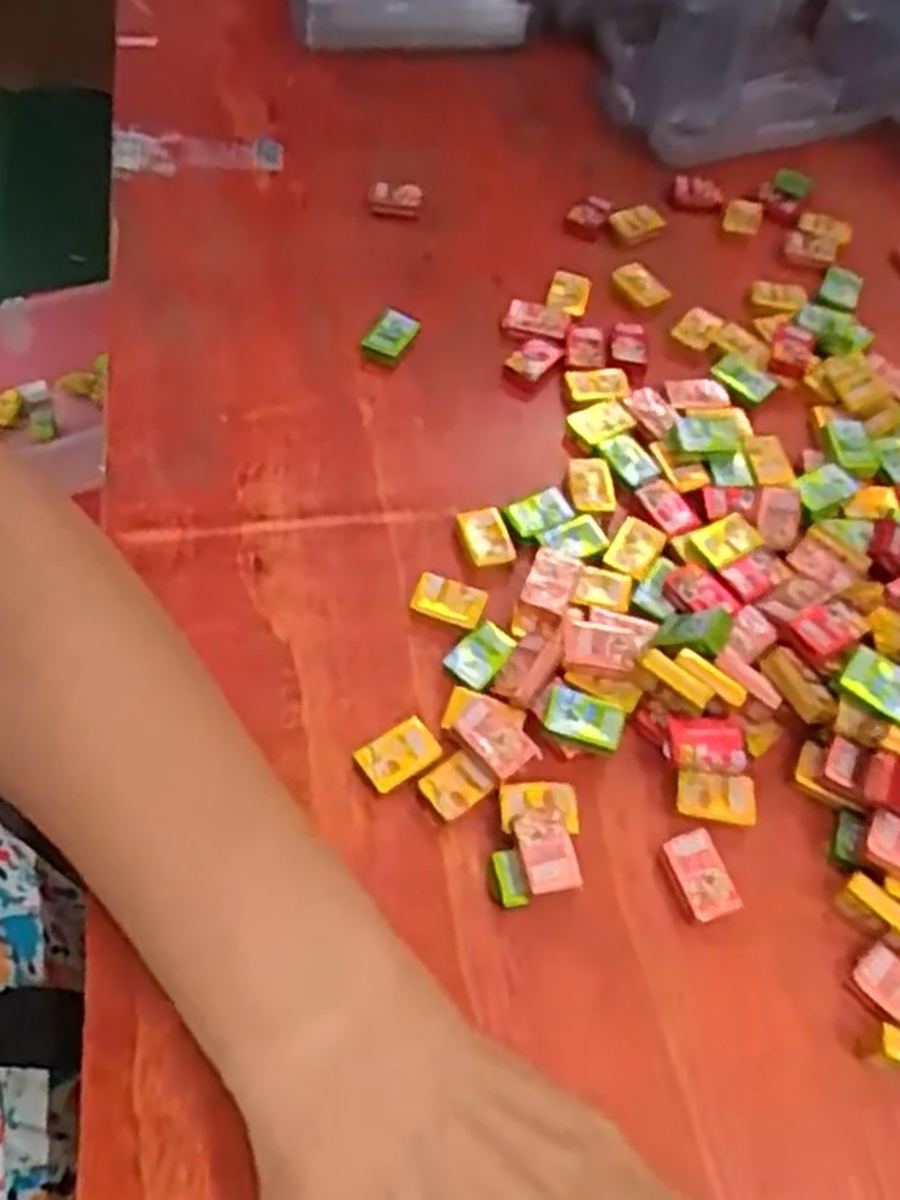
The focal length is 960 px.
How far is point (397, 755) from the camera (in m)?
0.313
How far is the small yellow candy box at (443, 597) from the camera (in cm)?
34.8
